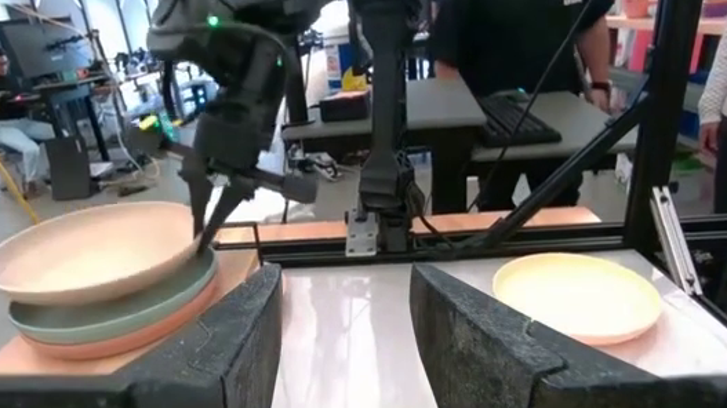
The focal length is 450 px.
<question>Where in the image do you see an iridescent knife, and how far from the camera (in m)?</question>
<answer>I can't answer that: there isn't an iridescent knife in the photo.</answer>
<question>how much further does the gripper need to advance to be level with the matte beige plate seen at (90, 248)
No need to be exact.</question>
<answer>0.34 m</answer>
